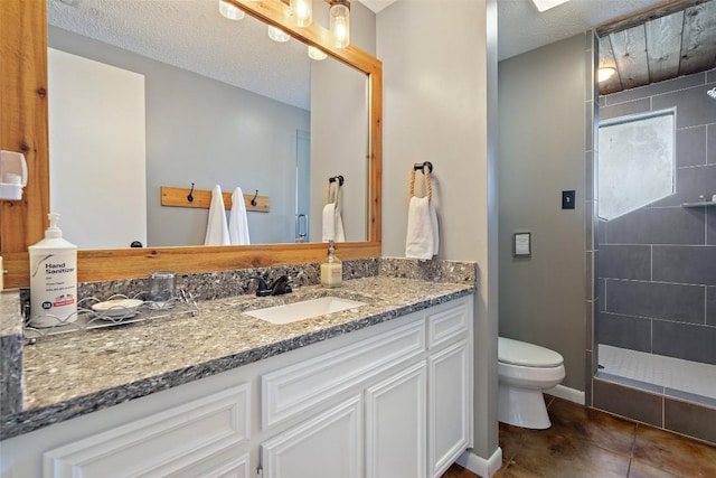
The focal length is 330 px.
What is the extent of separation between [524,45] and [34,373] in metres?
2.82

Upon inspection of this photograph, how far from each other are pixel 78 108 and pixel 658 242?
3.61 metres

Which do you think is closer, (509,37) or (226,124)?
(226,124)

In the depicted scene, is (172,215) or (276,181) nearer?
(172,215)

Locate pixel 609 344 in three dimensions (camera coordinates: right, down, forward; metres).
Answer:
(2.13, 0.89, 2.80)

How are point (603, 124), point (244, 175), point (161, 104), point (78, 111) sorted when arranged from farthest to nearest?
point (603, 124) → point (244, 175) → point (161, 104) → point (78, 111)

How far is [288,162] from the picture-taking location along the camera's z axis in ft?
5.13

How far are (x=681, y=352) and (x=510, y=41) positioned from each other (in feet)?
8.55

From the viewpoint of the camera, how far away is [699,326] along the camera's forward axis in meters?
2.43

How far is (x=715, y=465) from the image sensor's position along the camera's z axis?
1508 millimetres

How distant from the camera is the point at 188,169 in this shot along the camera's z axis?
4.05 feet

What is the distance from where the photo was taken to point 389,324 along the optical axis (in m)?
1.09

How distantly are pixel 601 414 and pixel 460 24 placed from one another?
2302mm

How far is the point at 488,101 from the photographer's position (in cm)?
149

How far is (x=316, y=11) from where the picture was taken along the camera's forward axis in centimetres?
163

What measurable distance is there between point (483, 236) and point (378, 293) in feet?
1.83

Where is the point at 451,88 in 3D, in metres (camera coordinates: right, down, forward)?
(0.45, -0.73, 1.60)

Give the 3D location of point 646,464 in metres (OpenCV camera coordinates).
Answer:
(1.33, 1.04, 1.53)

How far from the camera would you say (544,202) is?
2.23 metres

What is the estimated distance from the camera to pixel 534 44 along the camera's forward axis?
222 centimetres

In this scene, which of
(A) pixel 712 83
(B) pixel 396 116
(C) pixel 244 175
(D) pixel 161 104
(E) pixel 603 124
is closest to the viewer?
(D) pixel 161 104

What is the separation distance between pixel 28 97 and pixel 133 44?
39 centimetres
